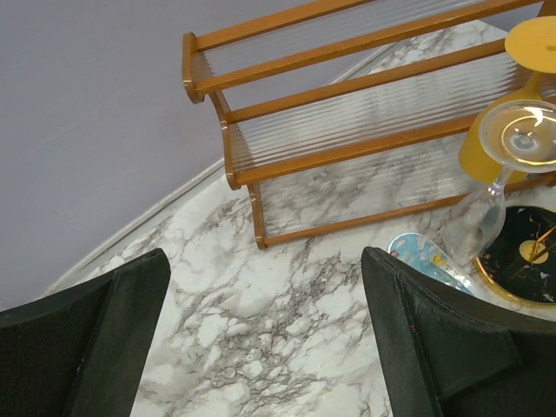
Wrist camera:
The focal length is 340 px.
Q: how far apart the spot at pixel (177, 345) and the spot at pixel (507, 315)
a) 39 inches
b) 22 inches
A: b)
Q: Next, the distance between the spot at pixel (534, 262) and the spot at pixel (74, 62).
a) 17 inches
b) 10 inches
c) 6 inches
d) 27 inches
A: d)
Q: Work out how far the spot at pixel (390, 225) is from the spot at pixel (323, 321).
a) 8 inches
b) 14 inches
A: a)
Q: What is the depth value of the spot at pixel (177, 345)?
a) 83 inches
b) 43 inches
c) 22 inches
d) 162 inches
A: c)
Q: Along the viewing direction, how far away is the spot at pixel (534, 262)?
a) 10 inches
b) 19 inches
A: b)
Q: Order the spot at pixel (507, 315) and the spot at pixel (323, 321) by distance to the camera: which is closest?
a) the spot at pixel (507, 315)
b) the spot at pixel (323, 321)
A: a)
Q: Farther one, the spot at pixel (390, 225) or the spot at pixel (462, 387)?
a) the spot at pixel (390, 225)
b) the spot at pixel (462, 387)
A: a)
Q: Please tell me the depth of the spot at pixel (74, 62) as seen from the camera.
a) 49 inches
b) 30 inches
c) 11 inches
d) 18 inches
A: d)
